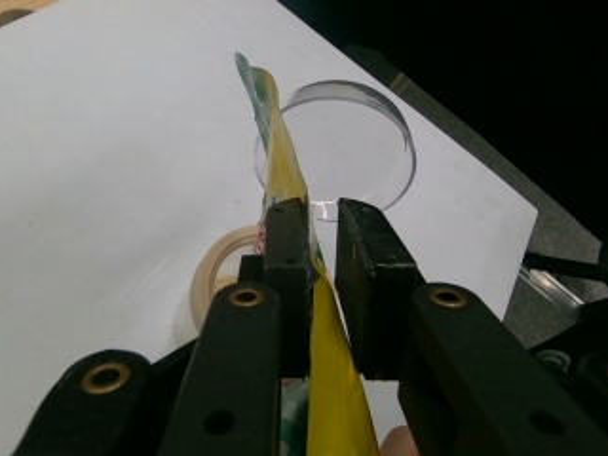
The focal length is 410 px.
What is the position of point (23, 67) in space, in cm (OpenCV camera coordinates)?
(-22.6, -13.0, 31.5)

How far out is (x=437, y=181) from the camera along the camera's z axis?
43.9cm

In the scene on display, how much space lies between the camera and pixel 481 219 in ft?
1.45

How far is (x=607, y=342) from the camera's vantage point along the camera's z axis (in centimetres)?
43.4

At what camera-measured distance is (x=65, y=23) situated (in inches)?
13.66

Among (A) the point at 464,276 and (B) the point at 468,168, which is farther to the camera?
(B) the point at 468,168

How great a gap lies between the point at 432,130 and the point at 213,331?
452 millimetres

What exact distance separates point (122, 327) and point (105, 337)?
0.039ft

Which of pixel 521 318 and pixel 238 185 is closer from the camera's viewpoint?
pixel 238 185

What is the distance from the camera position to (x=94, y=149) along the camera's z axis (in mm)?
310

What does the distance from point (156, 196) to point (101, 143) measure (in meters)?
0.06

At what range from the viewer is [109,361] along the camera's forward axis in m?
0.06

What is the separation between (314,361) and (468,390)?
0.112 ft

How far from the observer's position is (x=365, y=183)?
211mm

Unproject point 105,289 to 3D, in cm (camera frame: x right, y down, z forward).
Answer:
(-13.6, 4.2, 27.3)

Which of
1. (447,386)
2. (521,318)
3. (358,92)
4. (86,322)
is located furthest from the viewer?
(521,318)

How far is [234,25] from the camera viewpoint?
423mm

